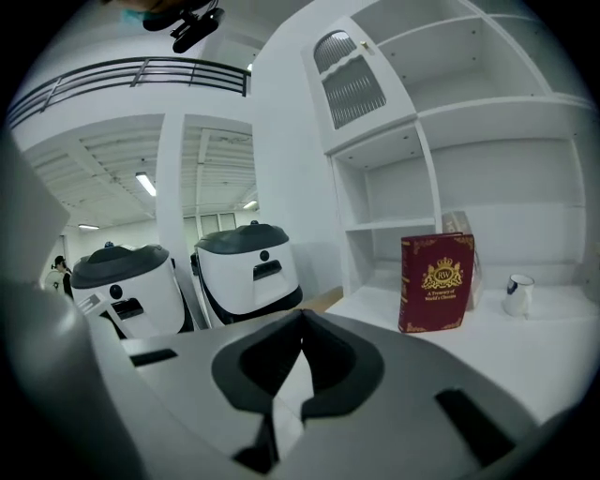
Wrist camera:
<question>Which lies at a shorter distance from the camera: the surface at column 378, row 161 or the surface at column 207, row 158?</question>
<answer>surface at column 378, row 161</answer>
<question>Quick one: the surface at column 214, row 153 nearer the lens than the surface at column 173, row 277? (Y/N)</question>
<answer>N</answer>
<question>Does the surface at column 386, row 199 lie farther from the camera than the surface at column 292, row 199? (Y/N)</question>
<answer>N</answer>
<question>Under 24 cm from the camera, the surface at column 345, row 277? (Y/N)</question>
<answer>N</answer>
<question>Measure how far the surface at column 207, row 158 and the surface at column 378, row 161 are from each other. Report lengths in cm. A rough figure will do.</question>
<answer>300</answer>
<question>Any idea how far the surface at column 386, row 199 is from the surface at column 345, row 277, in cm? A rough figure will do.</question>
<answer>38</answer>
